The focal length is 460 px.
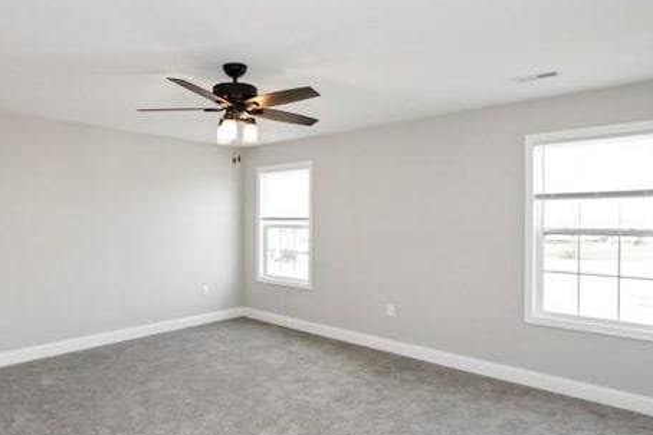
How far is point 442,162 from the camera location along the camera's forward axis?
15.6 feet

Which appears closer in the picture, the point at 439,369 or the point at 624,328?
the point at 624,328

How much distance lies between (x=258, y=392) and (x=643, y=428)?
2.77m

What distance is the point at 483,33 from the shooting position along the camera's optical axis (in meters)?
2.75

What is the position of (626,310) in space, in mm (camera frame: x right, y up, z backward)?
(2313, -733, -3871)

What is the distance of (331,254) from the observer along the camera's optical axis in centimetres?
564

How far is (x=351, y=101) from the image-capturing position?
4136 millimetres

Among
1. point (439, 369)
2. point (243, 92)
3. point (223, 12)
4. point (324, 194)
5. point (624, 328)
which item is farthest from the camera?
point (324, 194)

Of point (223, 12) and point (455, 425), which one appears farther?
point (455, 425)

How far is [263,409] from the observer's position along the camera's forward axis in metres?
3.45

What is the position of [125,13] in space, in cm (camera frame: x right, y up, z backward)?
(-104, 105, -227)

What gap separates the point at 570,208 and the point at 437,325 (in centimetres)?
162

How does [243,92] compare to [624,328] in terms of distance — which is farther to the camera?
[624,328]

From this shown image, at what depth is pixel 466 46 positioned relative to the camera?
2.94 meters

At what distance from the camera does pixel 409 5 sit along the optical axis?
2356 millimetres

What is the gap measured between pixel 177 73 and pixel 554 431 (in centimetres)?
363

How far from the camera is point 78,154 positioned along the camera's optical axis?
15.6 feet

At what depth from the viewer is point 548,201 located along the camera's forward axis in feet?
13.8

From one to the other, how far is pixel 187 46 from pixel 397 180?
291cm

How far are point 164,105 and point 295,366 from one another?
2791 millimetres

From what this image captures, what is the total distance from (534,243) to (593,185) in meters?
0.64

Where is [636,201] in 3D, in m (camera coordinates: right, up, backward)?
(2.35, 0.12, -3.82)

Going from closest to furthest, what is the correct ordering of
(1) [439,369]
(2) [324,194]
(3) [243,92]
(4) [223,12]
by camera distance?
(4) [223,12] < (3) [243,92] < (1) [439,369] < (2) [324,194]
